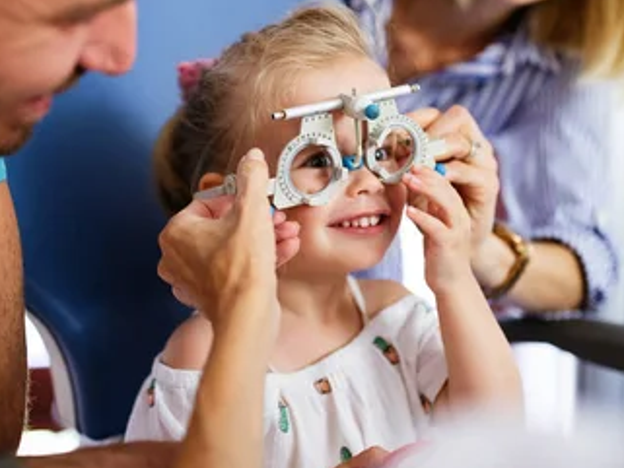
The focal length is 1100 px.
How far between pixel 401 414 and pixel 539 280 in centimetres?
29

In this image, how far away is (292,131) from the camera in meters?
1.01

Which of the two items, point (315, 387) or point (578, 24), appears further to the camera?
point (578, 24)

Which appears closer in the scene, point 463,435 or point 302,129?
point 463,435

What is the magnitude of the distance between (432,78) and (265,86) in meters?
0.44

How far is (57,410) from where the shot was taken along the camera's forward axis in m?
1.34

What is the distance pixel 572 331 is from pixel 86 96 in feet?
1.91

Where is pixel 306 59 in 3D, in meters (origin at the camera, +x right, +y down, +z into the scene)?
(-0.01, -0.17, 1.04)

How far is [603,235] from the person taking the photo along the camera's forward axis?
4.61ft

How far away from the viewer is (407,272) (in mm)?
1333

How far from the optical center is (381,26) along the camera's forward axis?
130 cm

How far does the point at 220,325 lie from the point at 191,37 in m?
0.59

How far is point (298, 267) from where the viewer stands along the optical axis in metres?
1.08

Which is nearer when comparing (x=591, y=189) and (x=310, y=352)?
(x=310, y=352)

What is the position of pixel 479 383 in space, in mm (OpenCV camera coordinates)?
(156, 140, 1027)

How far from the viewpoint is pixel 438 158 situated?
3.39 ft

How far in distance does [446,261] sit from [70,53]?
44 cm

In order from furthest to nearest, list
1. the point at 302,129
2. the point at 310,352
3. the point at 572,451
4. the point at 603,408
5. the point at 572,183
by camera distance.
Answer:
the point at 603,408, the point at 572,183, the point at 310,352, the point at 302,129, the point at 572,451

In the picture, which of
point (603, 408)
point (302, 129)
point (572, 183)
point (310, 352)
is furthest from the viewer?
point (603, 408)

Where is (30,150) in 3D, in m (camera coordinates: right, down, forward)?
(-0.30, -0.09, 1.17)

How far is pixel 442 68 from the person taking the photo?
143 centimetres

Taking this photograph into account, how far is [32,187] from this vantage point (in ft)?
3.86

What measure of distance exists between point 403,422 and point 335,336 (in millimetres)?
116
